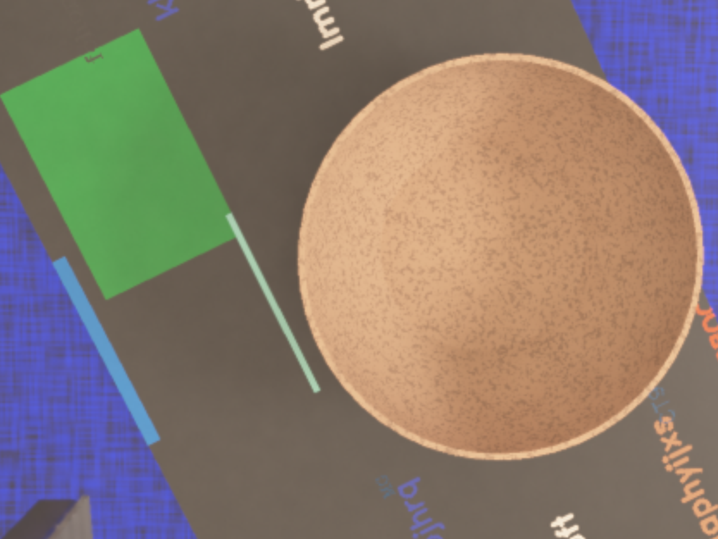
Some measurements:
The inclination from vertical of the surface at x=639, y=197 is 26°.
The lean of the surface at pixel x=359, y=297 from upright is 36°.
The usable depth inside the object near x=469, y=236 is 0.05 metres.
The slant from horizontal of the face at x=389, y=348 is 55°.
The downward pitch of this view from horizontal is 85°.
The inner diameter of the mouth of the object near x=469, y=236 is 0.12 metres.
